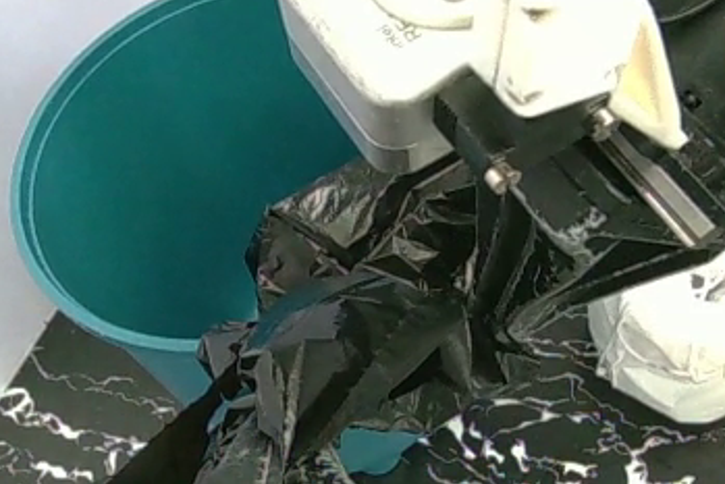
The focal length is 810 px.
Figure out whether the trash bin at (x=188, y=121) lies left or right of the hand.
Left
Tell me how much farther the gripper must advance to line up with the trash bin at (x=188, y=121).
360 millimeters
